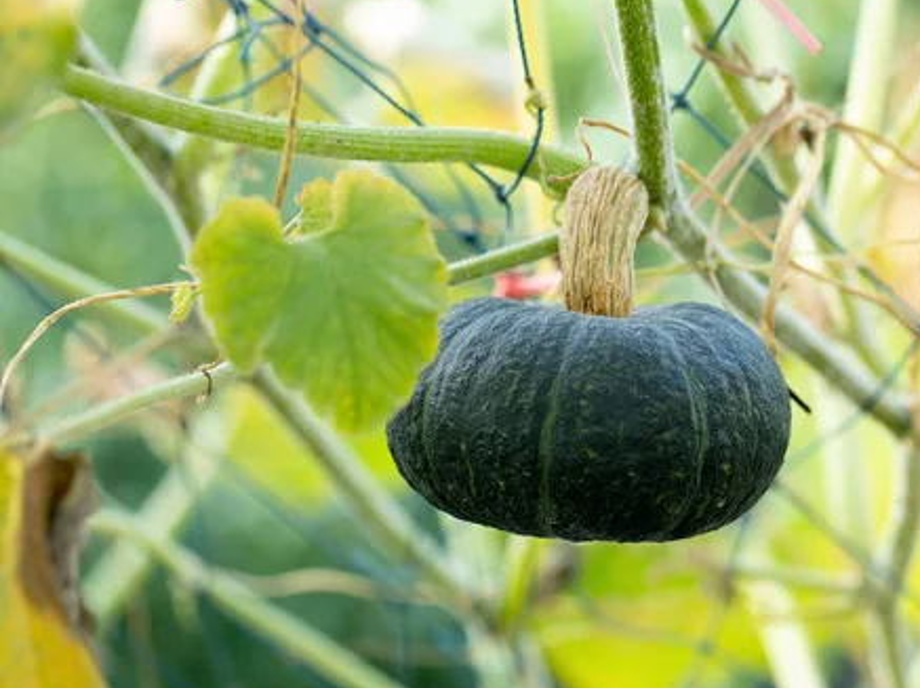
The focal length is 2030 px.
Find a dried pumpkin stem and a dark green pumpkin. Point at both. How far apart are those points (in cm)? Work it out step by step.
Dried pumpkin stem: pixel (603, 240), depth ≈ 85.0 cm
Dark green pumpkin: pixel (594, 421), depth ≈ 80.6 cm
Difference in the image plane ≈ 7.5 cm
Depth difference = 85.0 - 80.6 = 4.4 cm
Total distance = √(difference in the image plane² + depth difference²) = √(7.5² + 4.4²) = 8.7 cm
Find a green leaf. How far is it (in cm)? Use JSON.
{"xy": [329, 295], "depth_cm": 74.2}
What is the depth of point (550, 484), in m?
0.81
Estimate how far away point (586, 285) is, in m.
0.86
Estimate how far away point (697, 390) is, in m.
0.83
